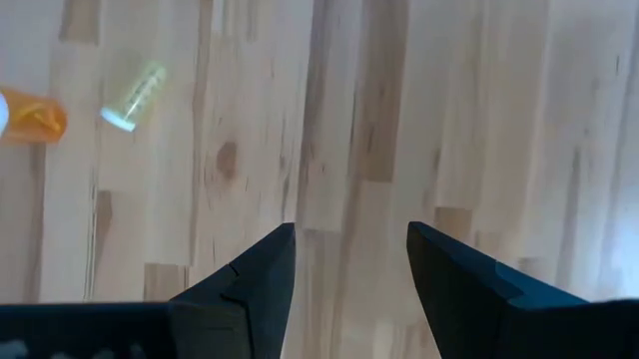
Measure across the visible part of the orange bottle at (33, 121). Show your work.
True size ≈ 3.6 cm
Edge pixels: (33, 96), (33, 142)
Size in the image = 142 - 96 = 46 px
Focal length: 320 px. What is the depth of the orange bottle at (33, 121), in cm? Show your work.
Distance from the camera = focal length · true size / size in the image = 320 · 3.6 / 46 = 25.0 cm
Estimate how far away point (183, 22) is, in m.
0.277
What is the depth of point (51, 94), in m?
0.273
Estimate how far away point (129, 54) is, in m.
0.275
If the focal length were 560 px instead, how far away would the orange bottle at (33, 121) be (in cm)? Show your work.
Distance from the camera = focal length · true size / size in the image = 560 · 3.6 / 46 = 43.8 cm
